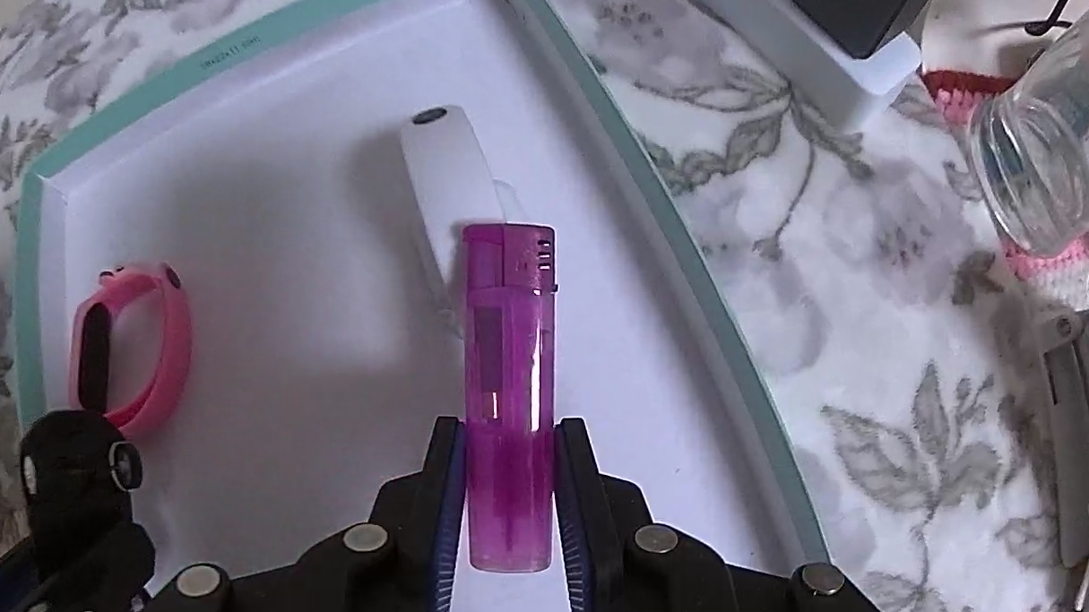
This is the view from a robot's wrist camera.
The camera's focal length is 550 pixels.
the purple lighter range from camera (cm) ... 12
width of the purple lighter (cm) ... 2
